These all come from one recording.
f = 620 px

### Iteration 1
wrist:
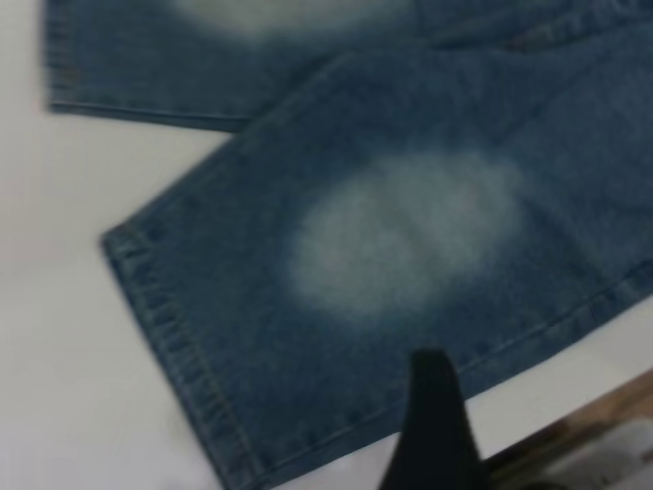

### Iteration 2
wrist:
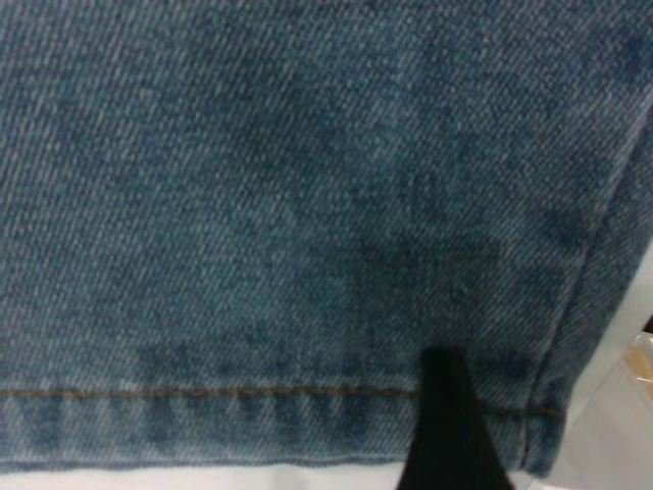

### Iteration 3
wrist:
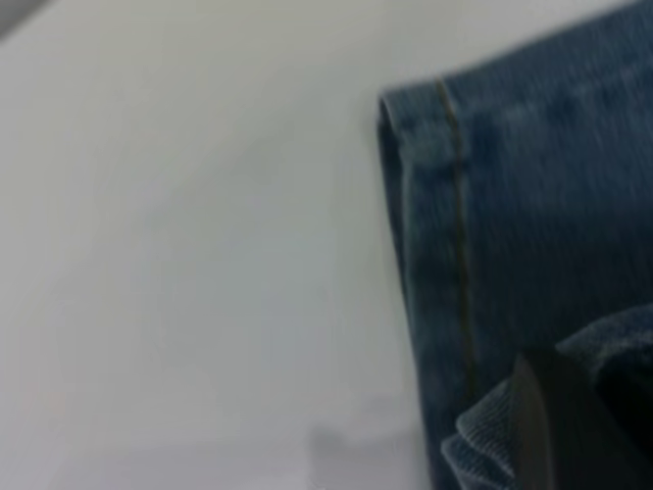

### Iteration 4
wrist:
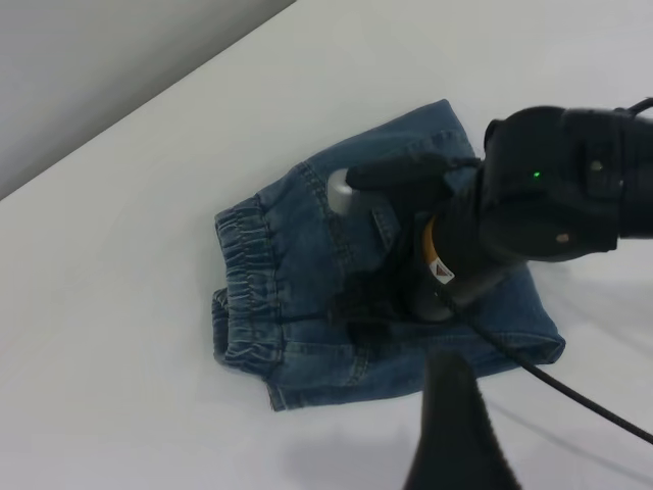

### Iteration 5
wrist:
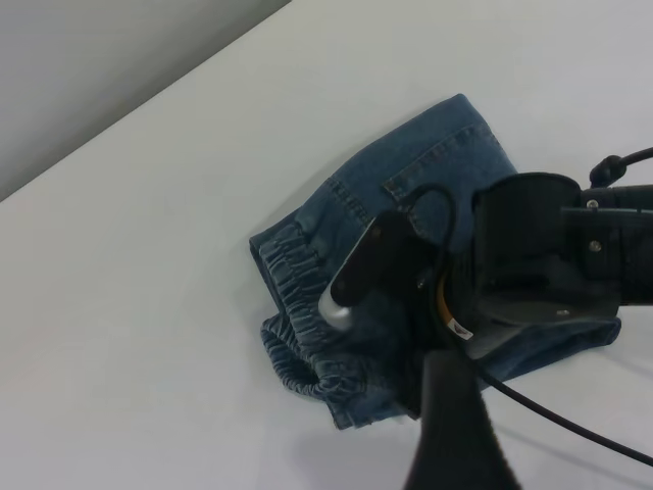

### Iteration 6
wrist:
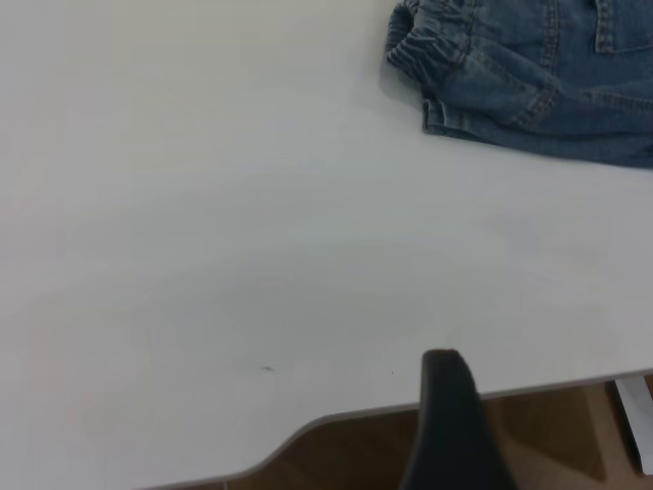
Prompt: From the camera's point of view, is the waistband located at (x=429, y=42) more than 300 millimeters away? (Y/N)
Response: Y

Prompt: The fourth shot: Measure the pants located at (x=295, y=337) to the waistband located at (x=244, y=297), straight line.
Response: ~49 millimeters

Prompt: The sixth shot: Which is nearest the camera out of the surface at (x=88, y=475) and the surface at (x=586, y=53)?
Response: The surface at (x=88, y=475)

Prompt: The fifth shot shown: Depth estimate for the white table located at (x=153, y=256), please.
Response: ~525 millimeters

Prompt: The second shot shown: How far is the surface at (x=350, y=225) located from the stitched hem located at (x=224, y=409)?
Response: ~46 millimeters

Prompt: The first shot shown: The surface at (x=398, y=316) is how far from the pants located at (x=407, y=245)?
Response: ~44 millimeters

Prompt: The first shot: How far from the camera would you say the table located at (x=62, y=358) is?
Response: ~359 millimeters

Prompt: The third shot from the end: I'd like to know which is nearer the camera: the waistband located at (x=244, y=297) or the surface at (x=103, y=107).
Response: The waistband located at (x=244, y=297)

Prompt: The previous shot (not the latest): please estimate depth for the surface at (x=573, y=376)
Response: ~485 millimeters

